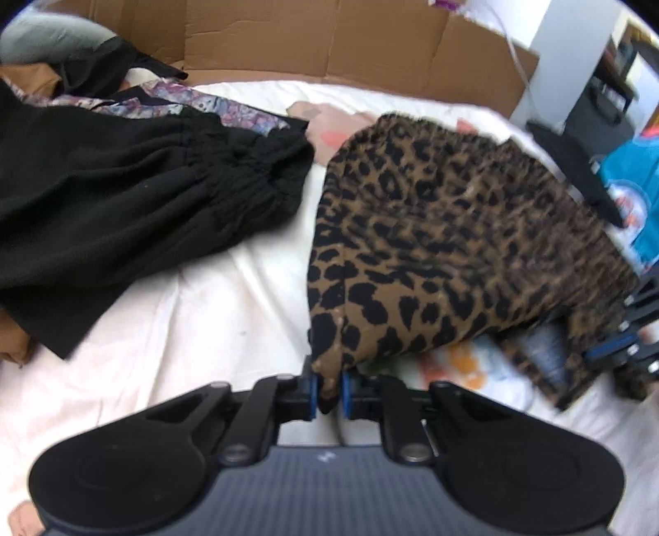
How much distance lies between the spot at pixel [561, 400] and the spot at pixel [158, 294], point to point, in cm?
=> about 30.7 centimetres
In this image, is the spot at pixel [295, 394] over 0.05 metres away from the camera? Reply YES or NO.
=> YES
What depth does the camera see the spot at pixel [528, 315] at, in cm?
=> about 19.2 centimetres
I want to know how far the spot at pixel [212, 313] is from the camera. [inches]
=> about 7.0 inches
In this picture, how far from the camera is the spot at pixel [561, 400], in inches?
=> about 7.0 inches
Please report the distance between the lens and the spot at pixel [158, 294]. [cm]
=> about 17.5 centimetres
